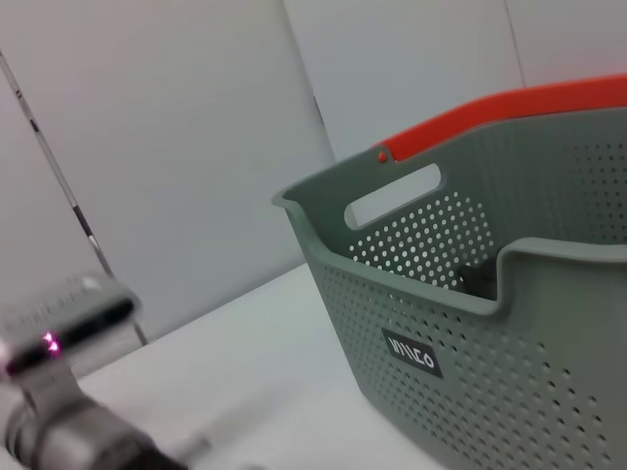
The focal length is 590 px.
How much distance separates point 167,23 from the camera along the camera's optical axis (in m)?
0.795

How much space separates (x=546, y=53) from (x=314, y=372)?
369mm

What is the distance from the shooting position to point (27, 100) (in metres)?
0.748

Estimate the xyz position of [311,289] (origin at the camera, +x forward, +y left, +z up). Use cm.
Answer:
(81.1, 1.2, -7.2)

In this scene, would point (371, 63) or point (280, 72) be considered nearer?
point (371, 63)

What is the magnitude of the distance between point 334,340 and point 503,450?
0.334m

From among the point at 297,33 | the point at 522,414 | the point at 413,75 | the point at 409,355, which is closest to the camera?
the point at 522,414

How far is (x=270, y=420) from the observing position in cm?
55.0

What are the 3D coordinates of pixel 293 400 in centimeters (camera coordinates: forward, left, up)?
(56.8, 2.5, -15.7)

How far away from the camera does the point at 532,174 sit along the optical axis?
0.550 meters

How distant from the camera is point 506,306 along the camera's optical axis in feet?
0.857

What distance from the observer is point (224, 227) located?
878 millimetres

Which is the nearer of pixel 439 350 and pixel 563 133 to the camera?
pixel 439 350

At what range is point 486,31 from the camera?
574 mm

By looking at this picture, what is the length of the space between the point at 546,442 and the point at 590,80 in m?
0.309

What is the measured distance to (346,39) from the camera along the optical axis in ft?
2.513

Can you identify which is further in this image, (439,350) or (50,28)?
(50,28)

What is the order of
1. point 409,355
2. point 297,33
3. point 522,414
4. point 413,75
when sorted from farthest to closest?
1. point 297,33
2. point 413,75
3. point 409,355
4. point 522,414

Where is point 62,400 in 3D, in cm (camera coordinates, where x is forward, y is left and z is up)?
(41.5, 17.8, -11.4)

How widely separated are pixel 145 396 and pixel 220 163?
34.1 cm

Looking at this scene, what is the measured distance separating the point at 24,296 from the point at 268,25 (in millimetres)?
498

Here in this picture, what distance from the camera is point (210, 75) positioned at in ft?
2.723

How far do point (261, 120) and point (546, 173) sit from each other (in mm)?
456
